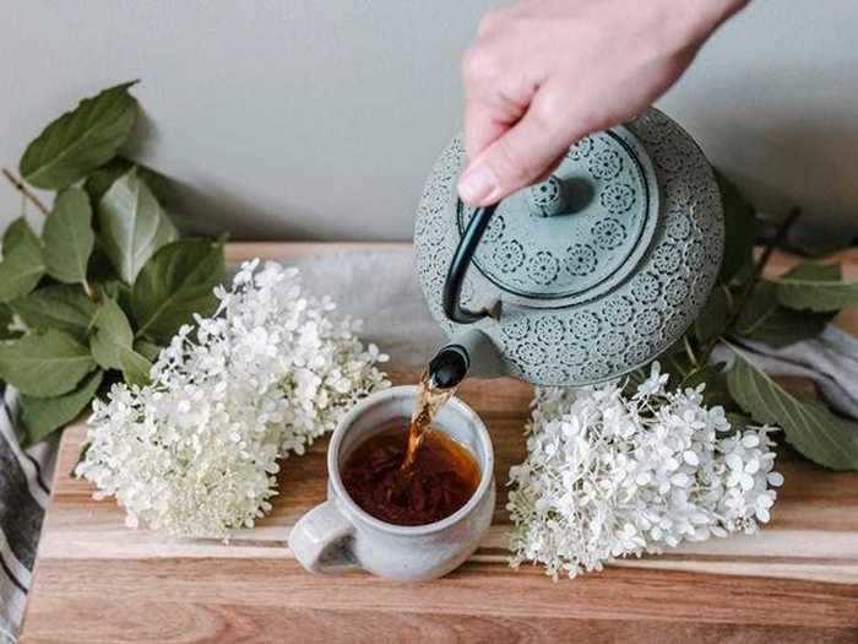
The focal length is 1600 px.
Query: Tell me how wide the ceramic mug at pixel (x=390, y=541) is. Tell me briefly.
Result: That'd be about 3.6 inches.
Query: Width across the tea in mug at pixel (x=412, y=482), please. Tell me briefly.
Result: Somewhere near 2.9 inches.
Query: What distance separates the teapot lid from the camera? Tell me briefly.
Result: Roughly 30.0 inches from the viewpoint.
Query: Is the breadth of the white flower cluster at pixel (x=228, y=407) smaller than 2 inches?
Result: no
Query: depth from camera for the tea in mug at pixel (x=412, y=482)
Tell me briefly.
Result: It's 32.8 inches away.
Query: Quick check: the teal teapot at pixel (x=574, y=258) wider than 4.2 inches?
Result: yes
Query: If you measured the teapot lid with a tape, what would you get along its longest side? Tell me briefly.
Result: My estimate is 3.7 inches.
